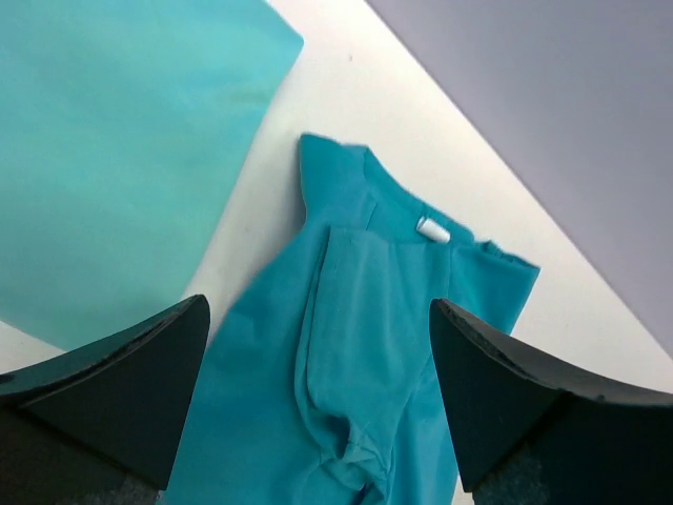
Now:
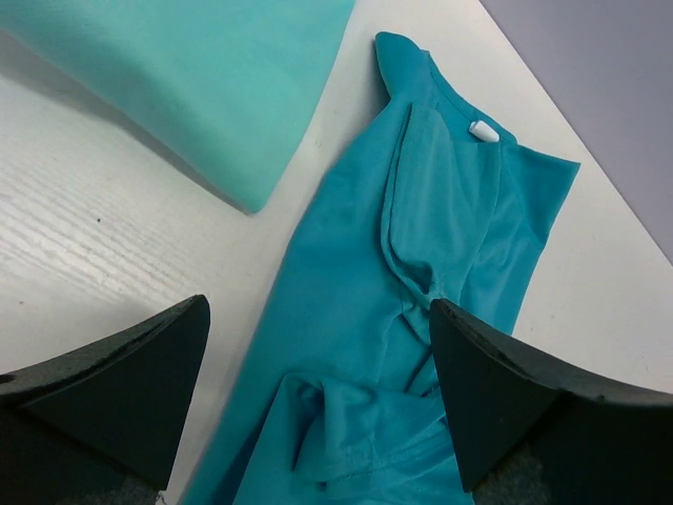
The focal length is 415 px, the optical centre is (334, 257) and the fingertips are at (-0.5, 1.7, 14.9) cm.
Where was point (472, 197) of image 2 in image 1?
[416, 308]
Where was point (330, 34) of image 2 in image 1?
[236, 138]
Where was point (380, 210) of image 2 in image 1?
[295, 346]
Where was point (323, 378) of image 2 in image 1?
out of view
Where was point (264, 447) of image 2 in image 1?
out of view
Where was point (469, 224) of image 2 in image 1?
[410, 343]
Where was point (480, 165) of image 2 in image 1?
[426, 270]
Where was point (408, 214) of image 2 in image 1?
[329, 347]
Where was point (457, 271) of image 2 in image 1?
[394, 402]
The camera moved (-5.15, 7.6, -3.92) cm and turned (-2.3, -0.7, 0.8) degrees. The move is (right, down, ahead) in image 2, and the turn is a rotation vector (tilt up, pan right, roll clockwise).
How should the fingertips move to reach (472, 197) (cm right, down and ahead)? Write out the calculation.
Same point in image 1: (416, 308)
Lens distortion: small
Corrected for the turn = (416, 308) rotated by (2.3, 0.7, -0.8) degrees = (422, 290)
Parallax in y = 290 - 197 = 93 px
Pixels from centre = 290 - 257 = 33 px
Depth = (focal length * move down - pixels from centre * move ahead) / parallax = (415 * 7.6 - 33 * (-3.92)) / 93 = (3154 - (-129.36)) / 93 = 3283.36 / 93 = 35.3 cm
Right of the camera = (x - centre x) * depth / focal length = (472 - 334) * 35.3 / 415 = 11.7 cm
Down from the camera = (y - centre y) * depth / focal length = (197 - 257) * 35.3 / 415 = -5.1 cm
Offset = (right, down, depth) - fingertips = (11.7, -5.1, 35.3) - (-0.5, 1.7, 14.9) = (12.2, -6.8, 20.4) cm
Would closing now pinch that exact spot? no
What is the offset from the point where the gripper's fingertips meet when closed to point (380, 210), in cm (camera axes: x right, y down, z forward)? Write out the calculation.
Same point in image 1: (295, 346)
Lens distortion: small
Corrected for the turn = (295, 346) rotated by (2.3, 0.7, -0.8) degrees = (302, 329)
Parallax in y = 329 - 210 = 119 px
Pixels from centre = 329 - 257 = 72 px
Depth = (focal length * move down - pixels from centre * move ahead) / parallax = (415 * 7.6 - 72 * (-3.92)) / 119 = (3154 - (-282.24)) / 119 = 3436.24 / 119 = 28.9 cm
Right of the camera = (x - centre x) * depth / focal length = (380 - 334) * 28.9 / 415 = 3.2 cm
Down from the camera = (y - centre y) * depth / focal length = (210 - 257) * 28.9 / 415 = -3.3 cm
Offset = (right, down, depth) - fingertips = (3.2, -3.3, 28.9) - (-0.5, 1.7, 14.9) = (3.7, -5.0, 14.0) cm
Would closing now pinch that exact spot? no
